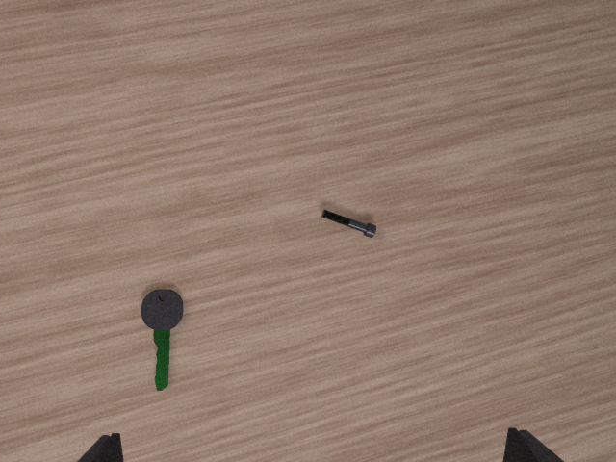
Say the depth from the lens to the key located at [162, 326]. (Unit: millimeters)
Roughly 263 mm from the viewpoint.
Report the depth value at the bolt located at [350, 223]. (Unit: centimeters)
Maybe 28.0 cm.
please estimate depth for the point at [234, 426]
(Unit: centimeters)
Roughly 27.2 cm from the viewpoint.
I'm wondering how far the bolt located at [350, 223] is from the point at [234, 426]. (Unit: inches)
Somewhere around 5.2 in.
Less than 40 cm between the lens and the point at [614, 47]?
yes
